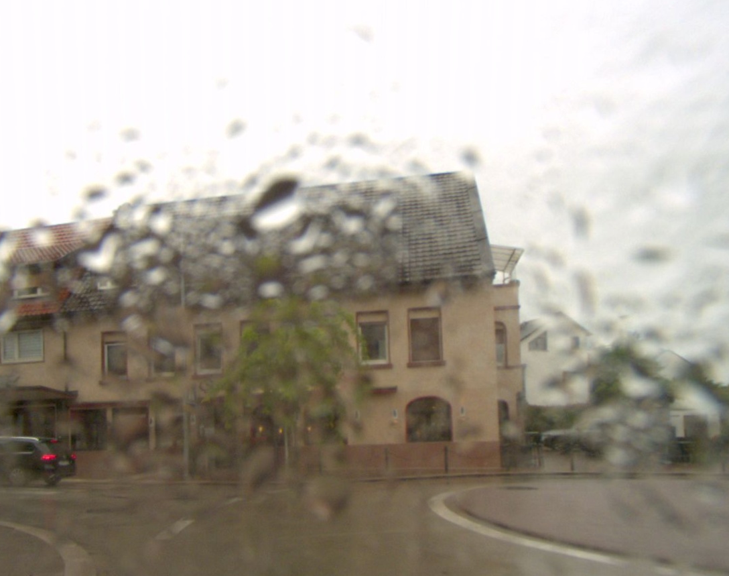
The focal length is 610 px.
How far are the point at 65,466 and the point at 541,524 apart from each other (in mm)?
13646

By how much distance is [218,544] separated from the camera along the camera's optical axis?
7.44 metres

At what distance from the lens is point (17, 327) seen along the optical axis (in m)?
23.8

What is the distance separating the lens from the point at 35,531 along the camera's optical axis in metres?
8.65

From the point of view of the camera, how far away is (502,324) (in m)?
26.4

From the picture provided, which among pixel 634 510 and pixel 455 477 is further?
pixel 455 477

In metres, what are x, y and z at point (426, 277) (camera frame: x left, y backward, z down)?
(-1.95, -22.20, -0.26)

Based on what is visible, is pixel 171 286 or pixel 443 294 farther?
pixel 171 286

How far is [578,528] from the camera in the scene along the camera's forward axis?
8.32m

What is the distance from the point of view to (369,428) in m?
21.5

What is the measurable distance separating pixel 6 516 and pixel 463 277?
16012 millimetres

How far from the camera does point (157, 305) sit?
74.9ft

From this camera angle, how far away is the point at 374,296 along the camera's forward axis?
22.5m

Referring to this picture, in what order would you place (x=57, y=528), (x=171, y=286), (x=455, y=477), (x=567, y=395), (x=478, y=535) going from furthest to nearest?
1. (x=567, y=395)
2. (x=171, y=286)
3. (x=455, y=477)
4. (x=57, y=528)
5. (x=478, y=535)

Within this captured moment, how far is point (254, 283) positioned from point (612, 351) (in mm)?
44187

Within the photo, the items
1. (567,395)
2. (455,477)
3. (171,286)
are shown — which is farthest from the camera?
(567,395)

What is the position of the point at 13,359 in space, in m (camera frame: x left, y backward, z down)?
(14.74, -23.73, 2.73)

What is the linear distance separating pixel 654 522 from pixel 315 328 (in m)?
12.2

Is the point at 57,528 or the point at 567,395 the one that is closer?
the point at 57,528

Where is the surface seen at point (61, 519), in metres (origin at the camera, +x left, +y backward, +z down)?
(5.47, -9.75, 4.04)

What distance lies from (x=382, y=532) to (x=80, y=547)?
4195 millimetres

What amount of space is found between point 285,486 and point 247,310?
8947 mm

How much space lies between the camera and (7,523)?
9.56 meters
